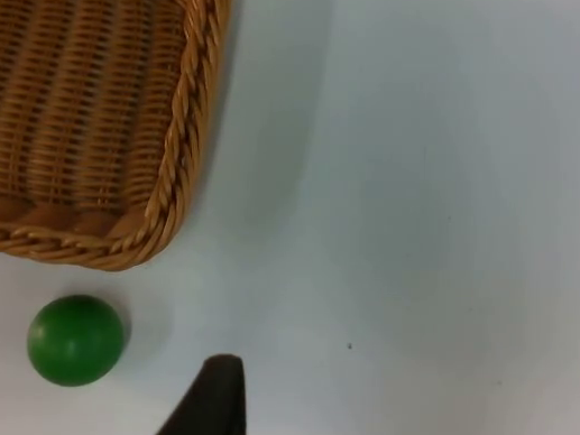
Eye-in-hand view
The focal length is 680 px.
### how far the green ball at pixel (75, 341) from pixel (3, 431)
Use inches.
approximately 2.7 inches

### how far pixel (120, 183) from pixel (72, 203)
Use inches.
approximately 1.1 inches

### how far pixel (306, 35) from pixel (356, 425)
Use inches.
approximately 8.4 inches

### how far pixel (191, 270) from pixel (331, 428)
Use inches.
approximately 4.2 inches

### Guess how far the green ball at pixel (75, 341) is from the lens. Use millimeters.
approximately 317 millimeters

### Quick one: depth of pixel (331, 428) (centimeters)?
approximately 33.5 centimeters

